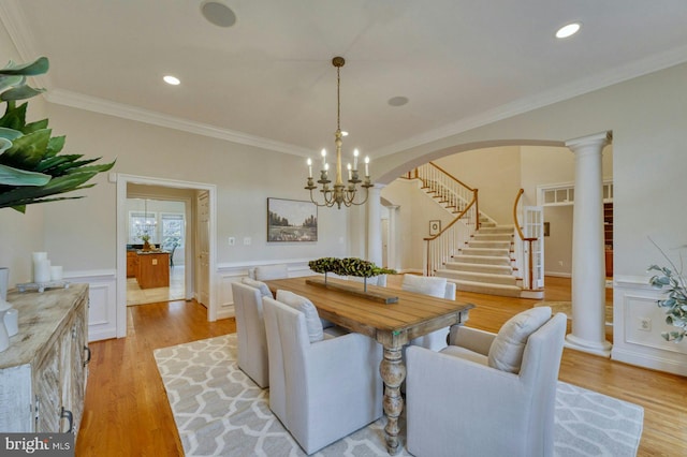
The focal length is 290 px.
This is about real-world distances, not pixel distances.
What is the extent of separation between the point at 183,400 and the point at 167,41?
2.86 meters

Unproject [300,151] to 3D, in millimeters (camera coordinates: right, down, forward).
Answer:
(-769, -1357, 5109)

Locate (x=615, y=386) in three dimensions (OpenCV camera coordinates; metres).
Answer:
(2.26, 1.32, 2.40)

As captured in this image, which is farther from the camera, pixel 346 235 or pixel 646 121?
pixel 346 235

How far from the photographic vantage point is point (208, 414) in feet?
6.78

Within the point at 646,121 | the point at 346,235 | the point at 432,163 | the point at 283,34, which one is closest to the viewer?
the point at 283,34

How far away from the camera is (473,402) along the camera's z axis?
1443mm

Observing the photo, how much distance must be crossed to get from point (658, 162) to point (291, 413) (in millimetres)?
3749

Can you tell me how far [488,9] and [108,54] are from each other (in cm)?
309

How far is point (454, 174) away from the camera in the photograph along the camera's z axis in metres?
9.59

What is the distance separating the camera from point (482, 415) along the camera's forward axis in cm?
142

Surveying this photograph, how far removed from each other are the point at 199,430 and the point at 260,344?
66 cm

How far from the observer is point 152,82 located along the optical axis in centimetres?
297

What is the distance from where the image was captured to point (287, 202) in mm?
4949

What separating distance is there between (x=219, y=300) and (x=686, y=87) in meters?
5.66

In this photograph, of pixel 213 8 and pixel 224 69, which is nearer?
pixel 213 8

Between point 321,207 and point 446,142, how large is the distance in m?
2.45

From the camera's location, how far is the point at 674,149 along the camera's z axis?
257 cm

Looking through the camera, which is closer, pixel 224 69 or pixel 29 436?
pixel 29 436

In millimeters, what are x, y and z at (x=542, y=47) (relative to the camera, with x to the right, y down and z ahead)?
(1679, -1525, 2436)

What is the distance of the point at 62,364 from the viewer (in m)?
1.41

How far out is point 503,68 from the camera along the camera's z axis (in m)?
2.73

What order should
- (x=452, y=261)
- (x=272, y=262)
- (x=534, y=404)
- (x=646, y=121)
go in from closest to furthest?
(x=534, y=404) < (x=646, y=121) < (x=272, y=262) < (x=452, y=261)
